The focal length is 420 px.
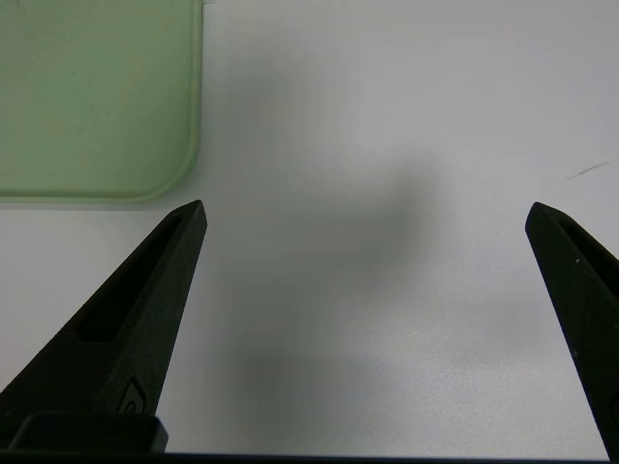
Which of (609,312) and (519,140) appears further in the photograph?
(519,140)

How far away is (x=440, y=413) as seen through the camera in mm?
208

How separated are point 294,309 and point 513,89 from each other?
0.522 feet

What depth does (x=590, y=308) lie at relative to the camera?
83mm

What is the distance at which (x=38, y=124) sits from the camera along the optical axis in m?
0.237

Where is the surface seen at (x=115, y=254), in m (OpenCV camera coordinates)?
(-0.105, 0.013, 0.232)

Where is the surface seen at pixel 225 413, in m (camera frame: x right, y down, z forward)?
(-0.044, 0.096, 0.222)

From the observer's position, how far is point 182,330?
226 millimetres

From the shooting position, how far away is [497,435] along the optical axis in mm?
205

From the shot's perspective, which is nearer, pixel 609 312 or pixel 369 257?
pixel 609 312

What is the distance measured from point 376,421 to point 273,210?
0.399 feet

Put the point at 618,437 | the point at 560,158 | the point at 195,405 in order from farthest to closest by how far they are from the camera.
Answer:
the point at 195,405
the point at 560,158
the point at 618,437

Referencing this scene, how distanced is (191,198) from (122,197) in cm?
3.8

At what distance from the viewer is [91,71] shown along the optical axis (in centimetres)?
23.4

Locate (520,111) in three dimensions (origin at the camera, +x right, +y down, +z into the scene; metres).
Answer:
(0.107, -0.061, 0.207)

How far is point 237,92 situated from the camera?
0.739 feet

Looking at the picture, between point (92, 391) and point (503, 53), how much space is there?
8.94 inches

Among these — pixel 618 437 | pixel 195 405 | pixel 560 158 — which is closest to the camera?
pixel 618 437

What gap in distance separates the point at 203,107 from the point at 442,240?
5.68 inches

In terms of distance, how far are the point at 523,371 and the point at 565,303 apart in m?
0.132

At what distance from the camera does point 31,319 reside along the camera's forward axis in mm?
237

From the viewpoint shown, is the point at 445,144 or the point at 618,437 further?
the point at 445,144

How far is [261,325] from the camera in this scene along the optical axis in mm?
221
